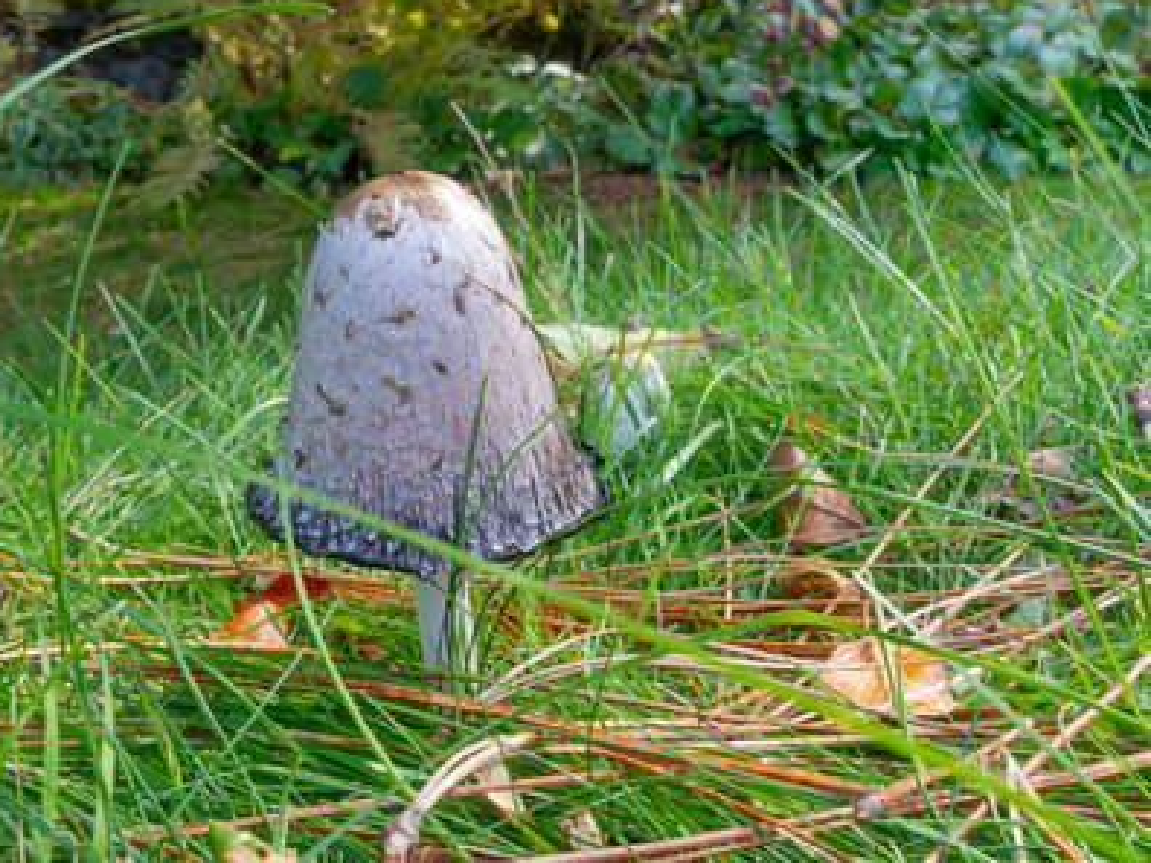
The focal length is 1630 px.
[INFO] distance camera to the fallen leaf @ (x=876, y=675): 45.6 cm
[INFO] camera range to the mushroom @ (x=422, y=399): 40.4 cm
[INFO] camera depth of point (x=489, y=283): 40.9 cm
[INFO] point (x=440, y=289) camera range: 40.1 cm
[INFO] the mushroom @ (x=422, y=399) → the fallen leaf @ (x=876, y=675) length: 15.7 cm
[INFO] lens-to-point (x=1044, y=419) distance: 54.6 cm
